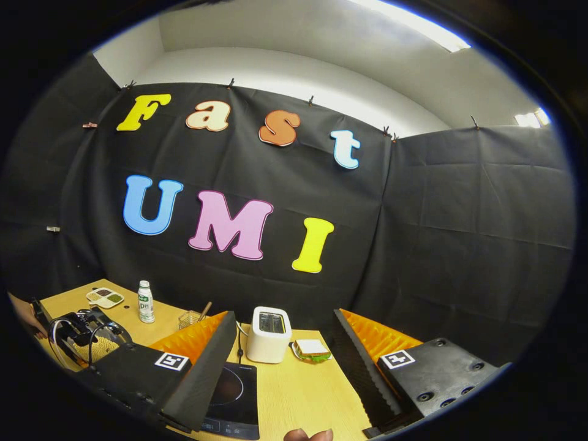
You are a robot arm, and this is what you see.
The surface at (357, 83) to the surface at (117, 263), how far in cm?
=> Roughly 260.1 cm.
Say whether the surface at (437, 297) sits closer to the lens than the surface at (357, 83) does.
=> Yes.
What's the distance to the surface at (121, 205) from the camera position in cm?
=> Roughly 71.5 cm.
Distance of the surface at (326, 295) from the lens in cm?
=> Roughly 100.5 cm.
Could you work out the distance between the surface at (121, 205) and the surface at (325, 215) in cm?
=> Roughly 108.5 cm.
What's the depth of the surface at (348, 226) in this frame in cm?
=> Roughly 104.2 cm.
